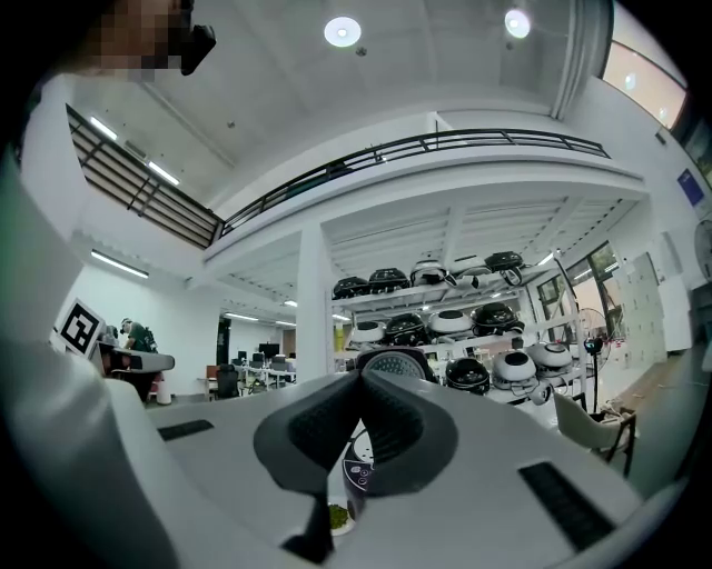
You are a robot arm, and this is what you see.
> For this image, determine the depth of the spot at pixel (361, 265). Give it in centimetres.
~307.4 centimetres.
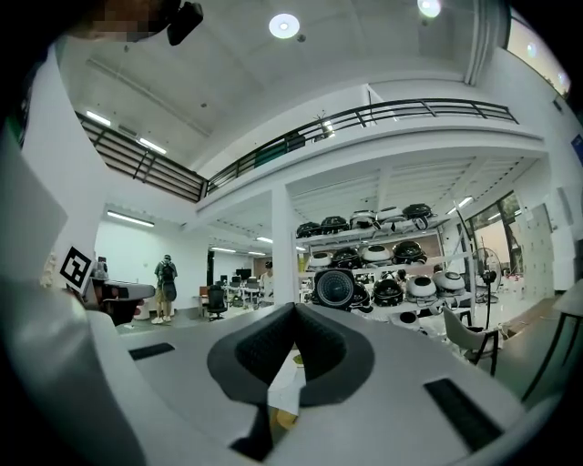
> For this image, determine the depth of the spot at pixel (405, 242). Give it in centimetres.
~126.1 centimetres.
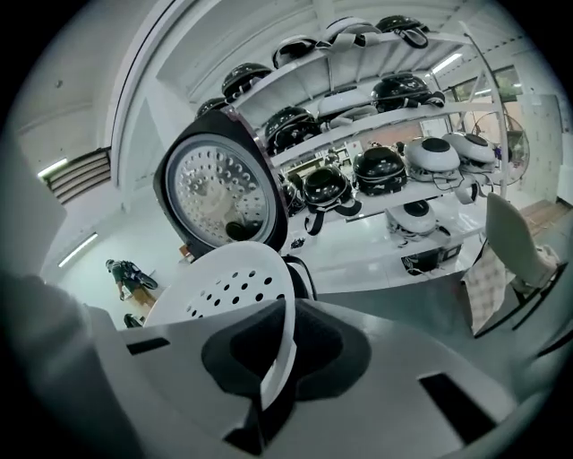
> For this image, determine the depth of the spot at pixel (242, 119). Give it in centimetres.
~13.9 centimetres.
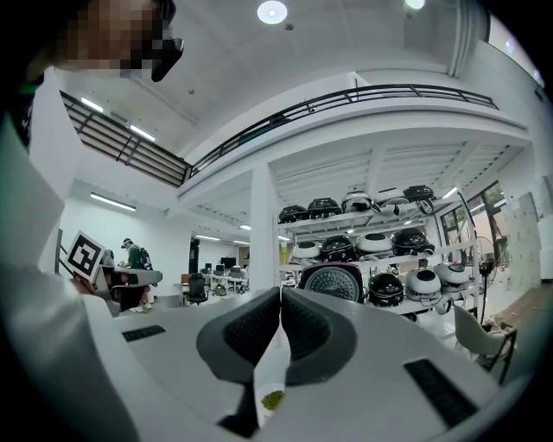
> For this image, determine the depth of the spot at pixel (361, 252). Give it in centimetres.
~103.6 centimetres.
